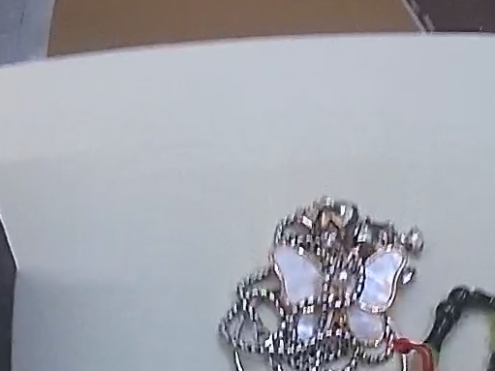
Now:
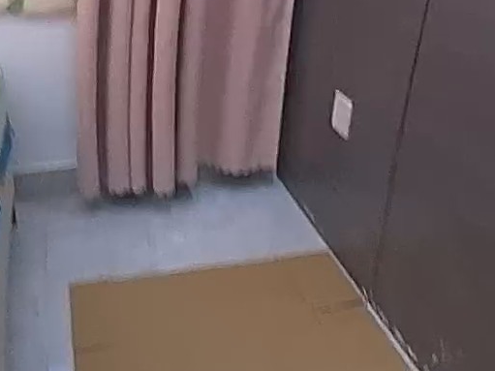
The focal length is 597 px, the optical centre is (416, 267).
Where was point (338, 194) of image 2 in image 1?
out of view
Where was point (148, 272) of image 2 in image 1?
out of view
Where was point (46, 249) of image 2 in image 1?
out of view
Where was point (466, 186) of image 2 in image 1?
out of view
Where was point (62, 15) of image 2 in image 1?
out of view
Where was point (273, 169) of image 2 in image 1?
out of view
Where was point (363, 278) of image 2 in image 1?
out of view
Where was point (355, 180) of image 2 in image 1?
out of view
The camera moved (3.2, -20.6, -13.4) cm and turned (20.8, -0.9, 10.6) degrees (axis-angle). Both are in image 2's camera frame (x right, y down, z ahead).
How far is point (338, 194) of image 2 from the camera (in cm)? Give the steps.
In image 1: out of view, so can't triangulate
Estimated depth ≈ 149.2 cm
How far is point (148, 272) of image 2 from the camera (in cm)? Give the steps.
In image 1: out of view, so can't triangulate
Estimated depth ≈ 135.4 cm
